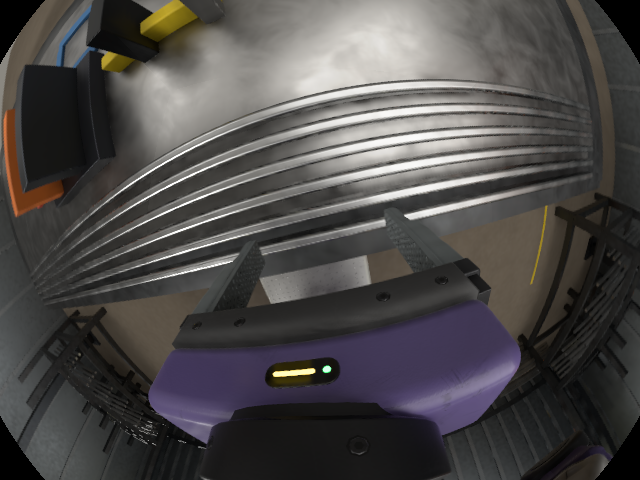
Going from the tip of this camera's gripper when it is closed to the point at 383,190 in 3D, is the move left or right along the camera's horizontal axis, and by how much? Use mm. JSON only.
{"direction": "right", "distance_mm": 67}

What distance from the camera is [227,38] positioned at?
6.93 inches

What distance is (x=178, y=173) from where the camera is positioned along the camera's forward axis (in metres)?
0.212

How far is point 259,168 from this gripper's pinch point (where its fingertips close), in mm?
100

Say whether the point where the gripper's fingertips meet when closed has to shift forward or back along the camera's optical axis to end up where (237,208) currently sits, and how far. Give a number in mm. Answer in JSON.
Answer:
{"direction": "forward", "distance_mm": 44}

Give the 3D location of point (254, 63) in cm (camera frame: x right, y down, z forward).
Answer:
(-7.8, -21.0, 19.5)

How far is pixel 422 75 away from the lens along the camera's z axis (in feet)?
0.648

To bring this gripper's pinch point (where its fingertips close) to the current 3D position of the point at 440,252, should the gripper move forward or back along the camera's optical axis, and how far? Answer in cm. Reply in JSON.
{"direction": "back", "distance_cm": 9.0}

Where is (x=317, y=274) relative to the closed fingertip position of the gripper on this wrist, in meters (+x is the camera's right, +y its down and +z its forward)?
(-0.013, 0.160, 0.811)

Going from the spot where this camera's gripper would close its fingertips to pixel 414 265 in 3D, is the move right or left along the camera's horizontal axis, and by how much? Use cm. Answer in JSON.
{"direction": "right", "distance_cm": 5.4}

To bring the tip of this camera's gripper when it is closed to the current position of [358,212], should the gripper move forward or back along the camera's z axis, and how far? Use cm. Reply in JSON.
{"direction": "forward", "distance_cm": 8.5}

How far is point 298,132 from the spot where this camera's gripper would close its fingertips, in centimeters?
10.7

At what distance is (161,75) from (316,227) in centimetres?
31.6

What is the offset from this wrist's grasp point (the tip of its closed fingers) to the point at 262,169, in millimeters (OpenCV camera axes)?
(-61, -70, 27)

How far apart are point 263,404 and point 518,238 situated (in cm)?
180.7

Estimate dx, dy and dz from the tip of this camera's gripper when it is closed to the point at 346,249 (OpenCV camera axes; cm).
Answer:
(3.4, 1.5, 10.5)

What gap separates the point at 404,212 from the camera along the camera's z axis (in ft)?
0.767

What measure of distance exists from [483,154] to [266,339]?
0.940 feet

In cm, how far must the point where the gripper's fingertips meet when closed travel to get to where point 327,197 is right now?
9.2

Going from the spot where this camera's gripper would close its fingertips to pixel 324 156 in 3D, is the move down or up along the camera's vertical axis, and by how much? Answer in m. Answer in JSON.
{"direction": "up", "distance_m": 0.081}
